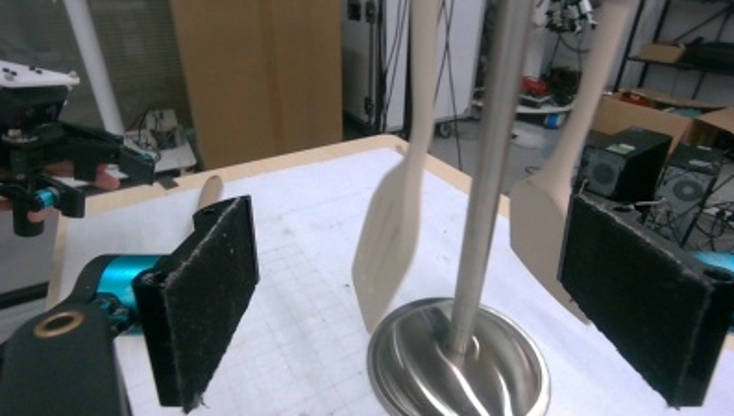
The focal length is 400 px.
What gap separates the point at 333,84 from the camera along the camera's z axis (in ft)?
6.690

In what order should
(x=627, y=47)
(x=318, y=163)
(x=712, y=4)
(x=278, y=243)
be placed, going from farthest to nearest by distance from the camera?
(x=627, y=47)
(x=712, y=4)
(x=318, y=163)
(x=278, y=243)

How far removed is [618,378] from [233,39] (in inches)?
72.40

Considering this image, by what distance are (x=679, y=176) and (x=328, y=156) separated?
1.380 m

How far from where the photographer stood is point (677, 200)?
1.461 meters

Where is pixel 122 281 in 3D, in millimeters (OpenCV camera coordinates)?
(-43, 13, 71)

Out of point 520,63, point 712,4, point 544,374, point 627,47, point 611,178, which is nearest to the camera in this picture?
point 520,63

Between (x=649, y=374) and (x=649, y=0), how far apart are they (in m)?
3.587

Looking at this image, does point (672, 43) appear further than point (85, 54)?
Yes

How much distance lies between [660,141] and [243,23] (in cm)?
179.5

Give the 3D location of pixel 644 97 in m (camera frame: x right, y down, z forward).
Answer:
(1.681, -0.674, 2.411)

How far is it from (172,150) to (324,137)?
31.86 inches

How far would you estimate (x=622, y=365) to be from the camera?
337 millimetres

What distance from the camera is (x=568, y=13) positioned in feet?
8.573

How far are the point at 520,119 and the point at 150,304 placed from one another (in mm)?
3121

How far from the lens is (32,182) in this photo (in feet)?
1.043

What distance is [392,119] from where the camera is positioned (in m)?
2.284

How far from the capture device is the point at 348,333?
1.200 ft

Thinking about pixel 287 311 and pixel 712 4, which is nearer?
pixel 287 311

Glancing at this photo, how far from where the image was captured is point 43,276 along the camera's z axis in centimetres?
137.0

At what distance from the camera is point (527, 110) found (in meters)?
2.699

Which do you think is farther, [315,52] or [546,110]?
[546,110]

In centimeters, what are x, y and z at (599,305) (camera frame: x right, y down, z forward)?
(5.1, 2.1, 8.8)
